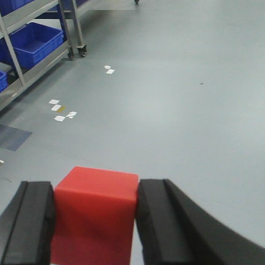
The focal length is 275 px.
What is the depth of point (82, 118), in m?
1.679
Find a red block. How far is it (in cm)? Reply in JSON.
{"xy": [93, 223], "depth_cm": 10.5}
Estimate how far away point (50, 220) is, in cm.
9.8
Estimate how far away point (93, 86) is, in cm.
211.2
